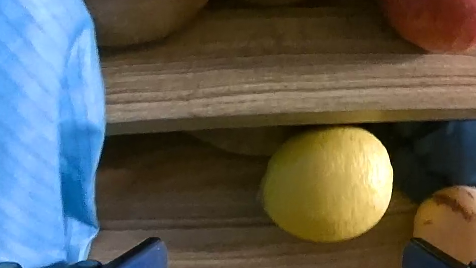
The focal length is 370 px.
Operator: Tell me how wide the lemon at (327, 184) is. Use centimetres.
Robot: 6.0 cm
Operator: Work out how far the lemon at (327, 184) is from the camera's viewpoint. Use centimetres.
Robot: 15.5 cm
